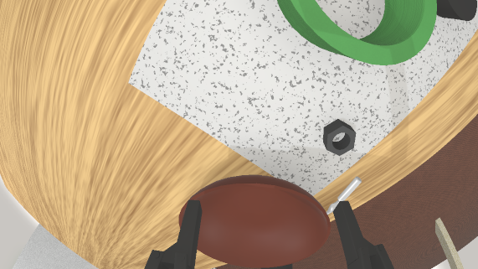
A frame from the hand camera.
The gripper's remaining advance to be level with the nut is 2.0in.
The arm's lateral step to align the jaws with the roll of tape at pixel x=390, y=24 is 3.2in to the right.
The lateral correction needed for the nut is to the right.
The drill bit lies ahead of the gripper tips, along the gripper axis, by 1.6in.
Measured from the fingertips, pixel x=317, y=166 is 3.0in away.
